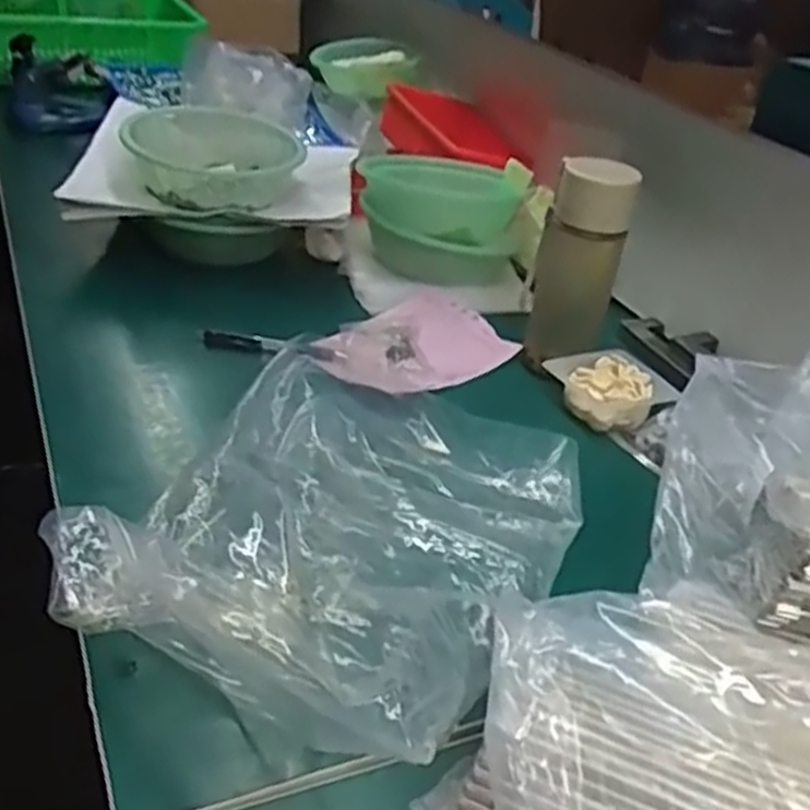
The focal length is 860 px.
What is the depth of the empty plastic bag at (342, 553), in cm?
58.3
